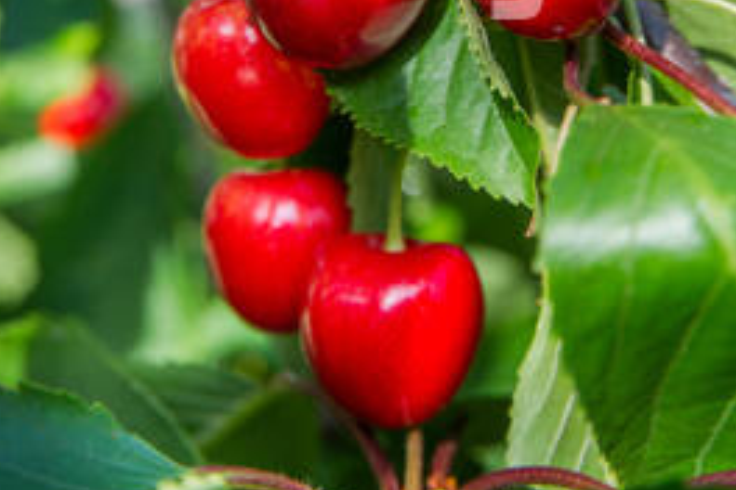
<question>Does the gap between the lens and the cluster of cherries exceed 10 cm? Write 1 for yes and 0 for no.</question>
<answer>1</answer>
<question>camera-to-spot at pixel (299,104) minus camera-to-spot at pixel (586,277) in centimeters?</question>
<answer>Depth-wise, the spot at pixel (299,104) exceeds the spot at pixel (586,277) by 4.5 cm.</answer>
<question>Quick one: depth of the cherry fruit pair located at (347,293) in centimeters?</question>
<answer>In camera coordinates, the cherry fruit pair located at (347,293) has a depth of 24.8 cm.</answer>
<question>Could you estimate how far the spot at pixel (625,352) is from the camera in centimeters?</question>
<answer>The spot at pixel (625,352) sits 20.8 cm from the camera.</answer>
